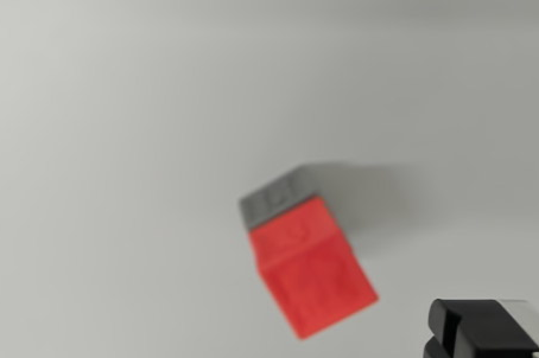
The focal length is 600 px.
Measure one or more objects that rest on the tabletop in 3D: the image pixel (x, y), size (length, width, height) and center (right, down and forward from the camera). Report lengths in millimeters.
1. red and gray block: [306, 262]; [62, 60, 109]; [22, 41, 410] mm

